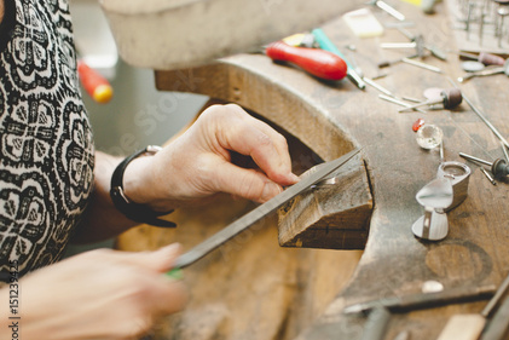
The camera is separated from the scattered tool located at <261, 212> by 61.0 cm.
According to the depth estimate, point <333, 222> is 63.5 cm from the camera.
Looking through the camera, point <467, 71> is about 80.2 cm away.
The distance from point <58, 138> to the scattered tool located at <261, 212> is 21.1 cm.
